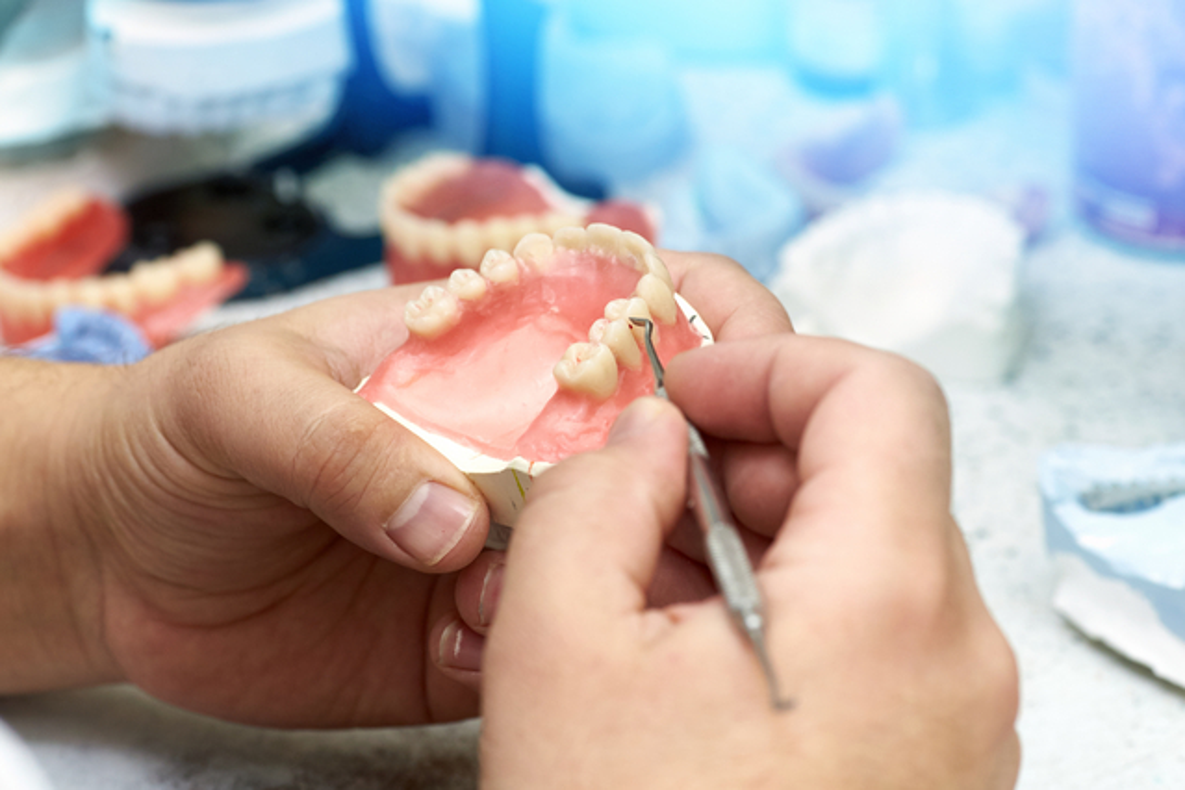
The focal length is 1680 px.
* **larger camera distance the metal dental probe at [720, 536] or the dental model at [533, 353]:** The dental model.
